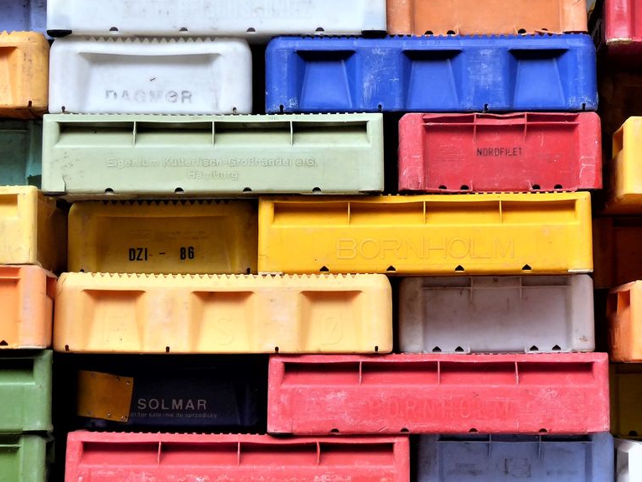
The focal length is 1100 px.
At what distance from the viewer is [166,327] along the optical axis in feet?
17.3

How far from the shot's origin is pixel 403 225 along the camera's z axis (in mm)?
5347

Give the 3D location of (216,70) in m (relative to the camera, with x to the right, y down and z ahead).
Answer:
(-0.53, -0.86, 5.54)

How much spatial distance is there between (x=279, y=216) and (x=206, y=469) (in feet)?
4.11

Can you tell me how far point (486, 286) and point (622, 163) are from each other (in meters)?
0.91

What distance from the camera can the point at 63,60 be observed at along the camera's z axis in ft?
18.1

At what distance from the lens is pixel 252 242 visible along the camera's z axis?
568 centimetres

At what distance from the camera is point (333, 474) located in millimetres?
5184

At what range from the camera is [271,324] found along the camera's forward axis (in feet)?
17.2

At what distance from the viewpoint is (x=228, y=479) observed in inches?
204

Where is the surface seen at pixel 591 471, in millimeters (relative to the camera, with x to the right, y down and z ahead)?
(1340, 1143, 5423)

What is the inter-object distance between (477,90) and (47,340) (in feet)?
7.95

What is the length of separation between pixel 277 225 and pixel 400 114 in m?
0.86

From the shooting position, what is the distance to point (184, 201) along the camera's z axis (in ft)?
18.5

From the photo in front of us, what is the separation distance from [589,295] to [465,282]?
0.63m

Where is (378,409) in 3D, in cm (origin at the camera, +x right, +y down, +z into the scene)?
(27, 80, 520)

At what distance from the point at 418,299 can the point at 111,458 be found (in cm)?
167

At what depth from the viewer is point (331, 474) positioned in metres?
5.18
